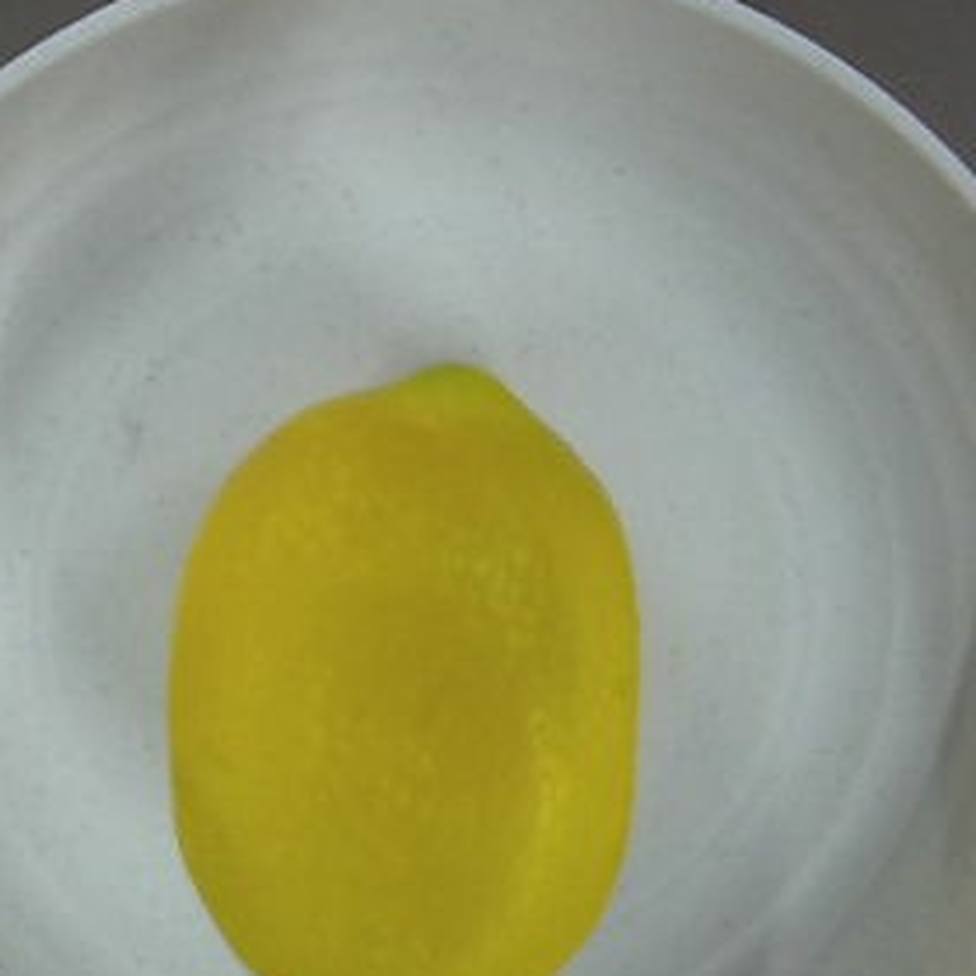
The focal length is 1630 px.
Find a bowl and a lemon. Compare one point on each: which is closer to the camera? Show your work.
Bowl: at (309, 173), depth ≈ 23.3 cm
Lemon: at (404, 704), depth ≈ 19.1 cm
Compare the depths: 19.1 < 23.3
Closer: lemon
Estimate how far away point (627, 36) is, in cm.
21.5
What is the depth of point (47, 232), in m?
0.23
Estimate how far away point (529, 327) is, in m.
0.24
